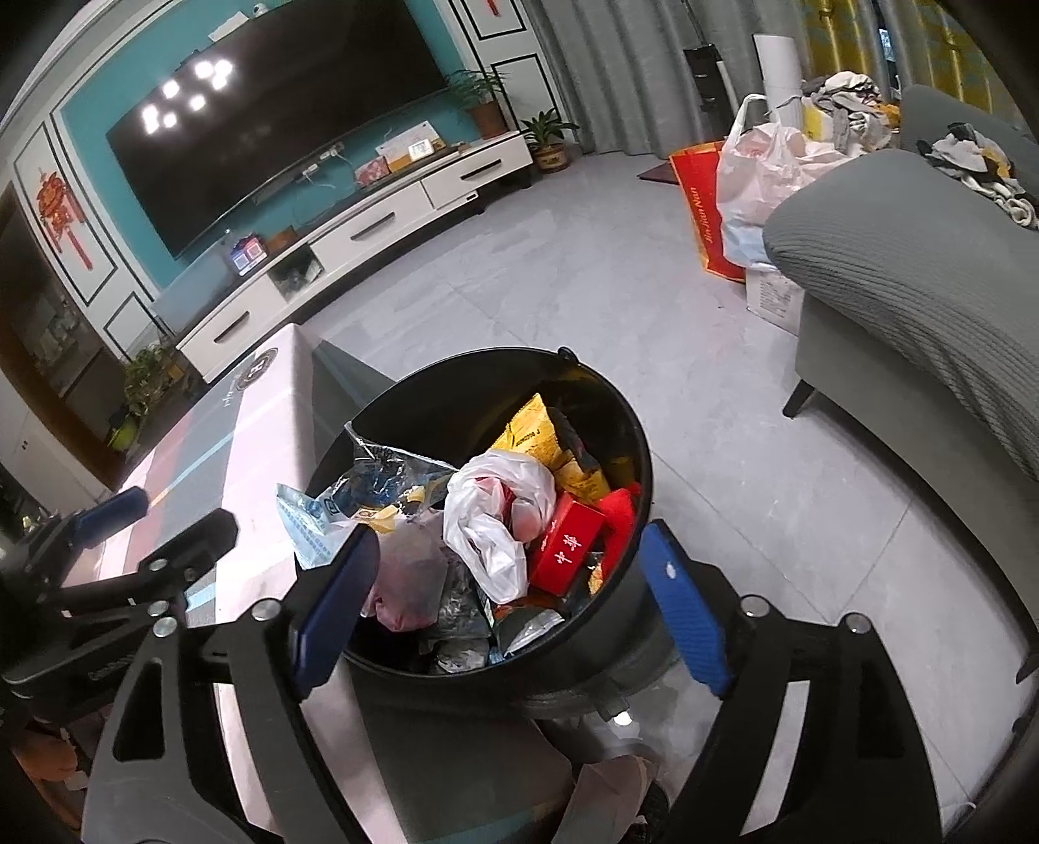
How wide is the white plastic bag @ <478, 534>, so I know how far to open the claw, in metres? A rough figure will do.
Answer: 0.05 metres
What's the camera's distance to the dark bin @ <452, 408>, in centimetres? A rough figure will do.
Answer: 30 centimetres
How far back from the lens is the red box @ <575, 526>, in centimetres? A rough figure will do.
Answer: 21 centimetres
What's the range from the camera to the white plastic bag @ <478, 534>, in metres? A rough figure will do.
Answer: 0.21 metres
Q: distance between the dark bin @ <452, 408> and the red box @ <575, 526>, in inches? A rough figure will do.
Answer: 6 inches
